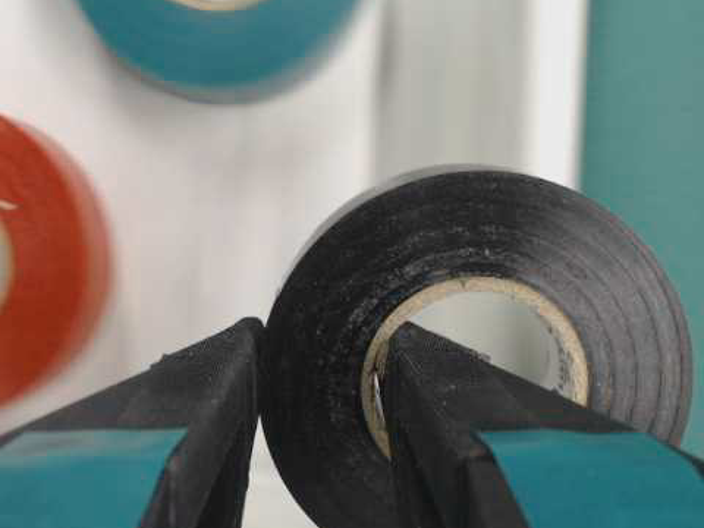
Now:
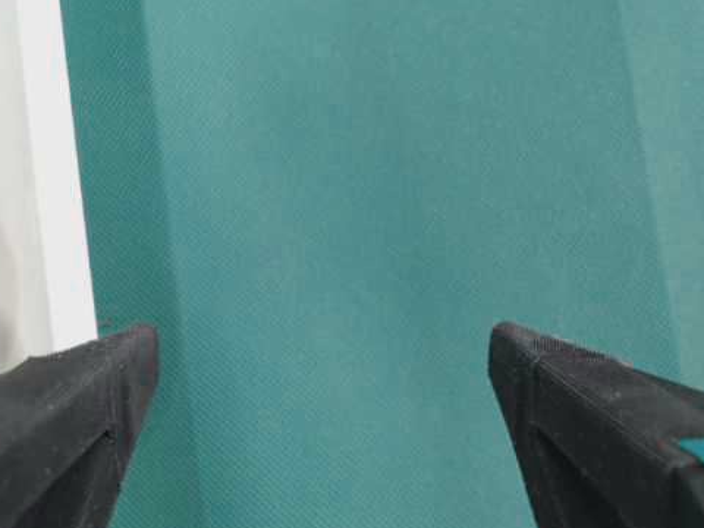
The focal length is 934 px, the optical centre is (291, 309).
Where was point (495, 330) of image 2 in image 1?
moved
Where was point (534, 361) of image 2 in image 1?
on the gripper
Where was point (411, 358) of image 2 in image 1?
out of view
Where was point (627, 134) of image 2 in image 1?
out of view
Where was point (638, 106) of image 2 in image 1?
out of view
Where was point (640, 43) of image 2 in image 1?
out of view
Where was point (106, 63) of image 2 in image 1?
hidden
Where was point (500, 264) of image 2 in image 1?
out of view
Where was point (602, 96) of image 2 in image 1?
out of view
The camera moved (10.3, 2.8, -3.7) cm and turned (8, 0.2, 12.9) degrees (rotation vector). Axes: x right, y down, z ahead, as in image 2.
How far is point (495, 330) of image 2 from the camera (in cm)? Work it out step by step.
Same point in image 1: it moved, so can't triangulate
Estimated depth ≈ 16.0 cm
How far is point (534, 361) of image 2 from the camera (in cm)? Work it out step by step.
Same point in image 1: it moves with the camera, so can't triangulate
Estimated depth ≈ 13.6 cm
